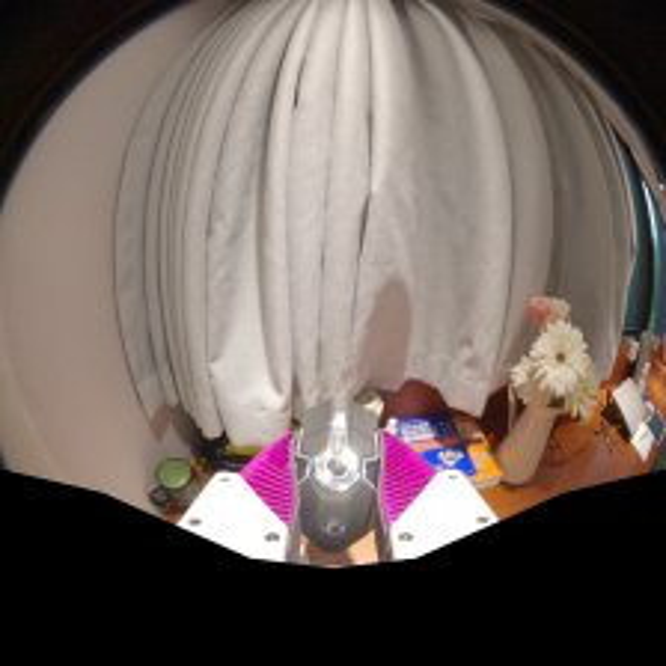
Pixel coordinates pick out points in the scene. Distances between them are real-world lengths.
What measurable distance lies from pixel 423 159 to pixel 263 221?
1.111 feet

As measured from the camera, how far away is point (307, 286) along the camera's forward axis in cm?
30.8

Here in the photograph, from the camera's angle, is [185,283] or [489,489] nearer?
[185,283]

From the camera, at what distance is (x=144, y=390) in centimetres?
35.5

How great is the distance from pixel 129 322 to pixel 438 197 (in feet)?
1.881

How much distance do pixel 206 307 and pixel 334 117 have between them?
291mm

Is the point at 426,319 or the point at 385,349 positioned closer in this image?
the point at 385,349

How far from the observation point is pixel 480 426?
0.591 metres

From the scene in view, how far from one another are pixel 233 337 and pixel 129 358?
0.205m

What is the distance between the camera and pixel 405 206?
30.8 cm

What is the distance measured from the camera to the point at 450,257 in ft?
1.377

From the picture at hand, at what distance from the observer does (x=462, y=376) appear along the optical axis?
1.313 ft

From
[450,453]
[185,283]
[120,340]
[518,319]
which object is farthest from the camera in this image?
[450,453]

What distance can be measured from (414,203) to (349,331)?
0.664 feet

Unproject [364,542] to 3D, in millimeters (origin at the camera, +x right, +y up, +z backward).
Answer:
(54, -371, -341)

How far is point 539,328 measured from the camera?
0.321 metres

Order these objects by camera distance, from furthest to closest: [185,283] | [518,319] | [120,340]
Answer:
[518,319]
[120,340]
[185,283]

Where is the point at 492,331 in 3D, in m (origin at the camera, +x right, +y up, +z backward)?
(0.242, 0.001, -0.344)

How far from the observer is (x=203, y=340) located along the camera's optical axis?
0.306 meters

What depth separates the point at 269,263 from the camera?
0.279 metres

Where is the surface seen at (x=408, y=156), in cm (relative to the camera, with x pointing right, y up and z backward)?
(10.2, 23.9, -28.3)

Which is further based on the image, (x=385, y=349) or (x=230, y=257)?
(x=385, y=349)

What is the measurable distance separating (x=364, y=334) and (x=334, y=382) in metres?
0.079
